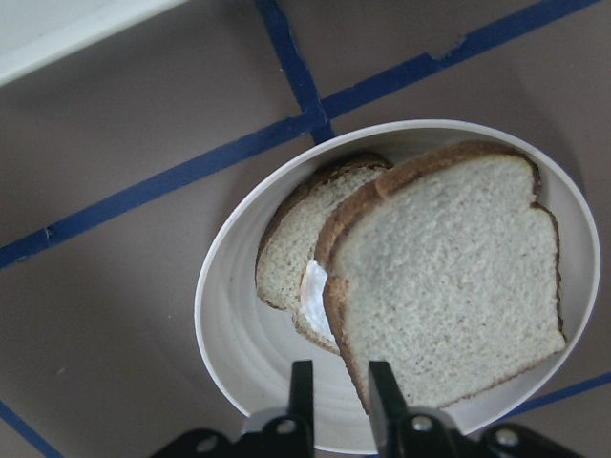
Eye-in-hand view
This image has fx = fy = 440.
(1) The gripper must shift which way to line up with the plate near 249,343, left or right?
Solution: For the plate near 249,343, it's left.
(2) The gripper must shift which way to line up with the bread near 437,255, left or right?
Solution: For the bread near 437,255, it's right.
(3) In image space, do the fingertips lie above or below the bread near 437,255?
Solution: In the image, the fingertips are below the bread near 437,255.
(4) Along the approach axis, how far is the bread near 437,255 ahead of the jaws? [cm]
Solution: Still 2.7 centimeters.
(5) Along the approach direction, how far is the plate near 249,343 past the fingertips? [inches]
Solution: 3.1 inches in the pointing direction.
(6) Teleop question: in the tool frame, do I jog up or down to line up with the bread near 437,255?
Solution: You'd move up.
